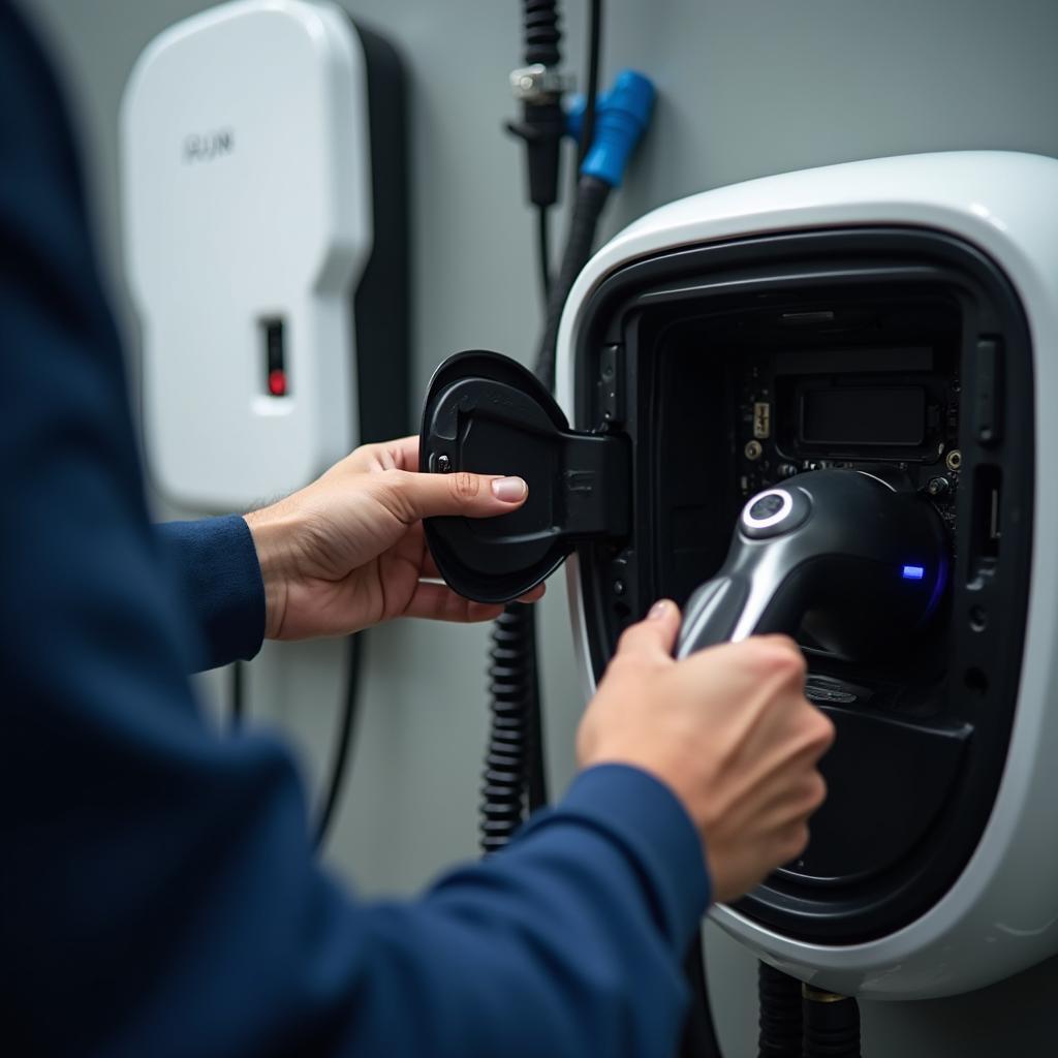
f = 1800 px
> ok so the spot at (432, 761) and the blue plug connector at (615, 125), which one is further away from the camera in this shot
the spot at (432, 761)
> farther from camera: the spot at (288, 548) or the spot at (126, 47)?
the spot at (126, 47)
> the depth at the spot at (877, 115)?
133 cm
